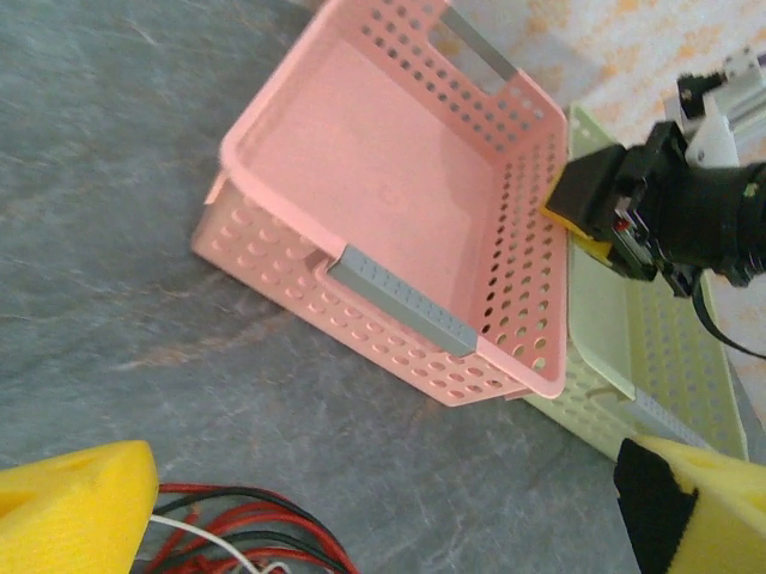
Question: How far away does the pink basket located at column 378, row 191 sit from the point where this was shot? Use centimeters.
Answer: About 35.2 centimeters

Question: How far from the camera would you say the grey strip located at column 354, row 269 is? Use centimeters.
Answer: About 20.1 centimeters

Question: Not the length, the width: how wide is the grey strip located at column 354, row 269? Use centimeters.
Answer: About 1.6 centimeters

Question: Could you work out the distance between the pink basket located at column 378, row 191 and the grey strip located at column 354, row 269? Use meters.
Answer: About 0.164 meters

